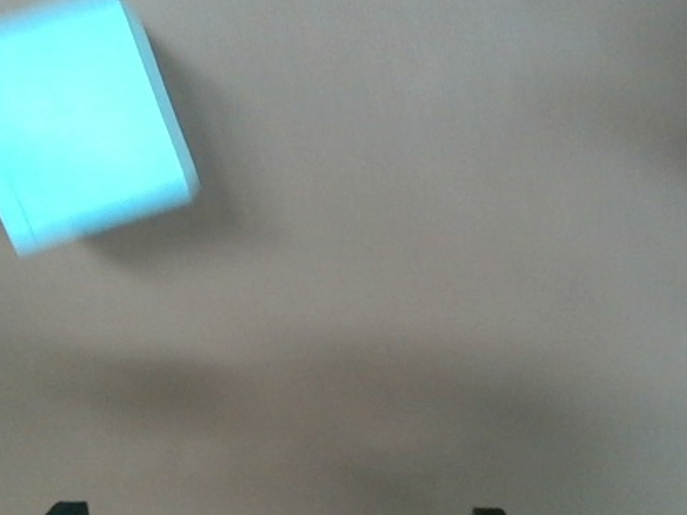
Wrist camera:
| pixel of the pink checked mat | no pink checked mat visible |
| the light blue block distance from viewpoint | 192 mm |
